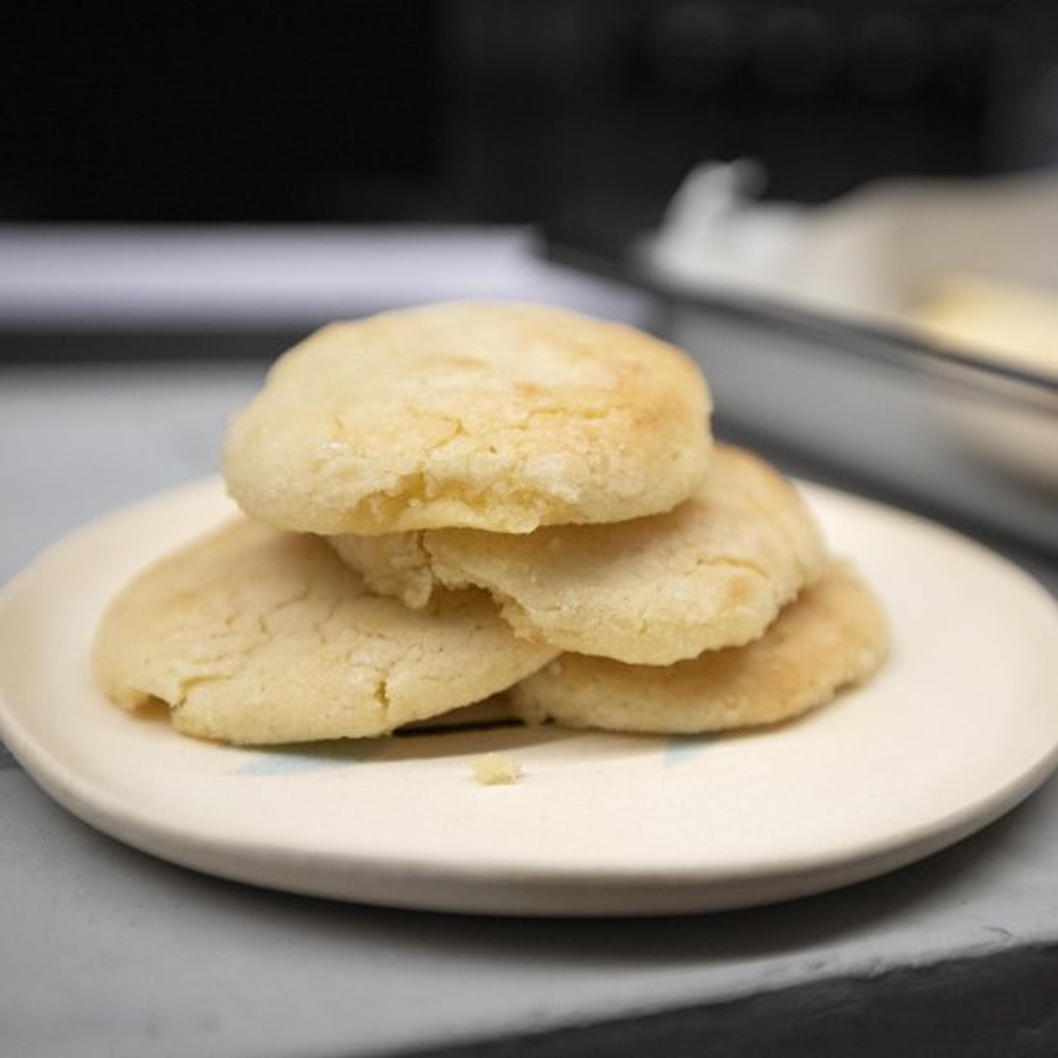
1. Which is of larger size, the top cookie at pixel 468,424 or the stack of cookies?
The stack of cookies
2. real length of the round cookie at pixel 624,568 in inches?
Around 2.7 in
3. Tell me how far it is between the round cookie at pixel 624,568 and the stack of cookies at pixel 487,547. Measure in inches.
Around 0.8 in
4. depth of the round cookie at pixel 624,568
Measure in inches.
Around 12.5 in
5. What is the depth value of the top cookie at pixel 468,424 in inches?
Around 12.3 in
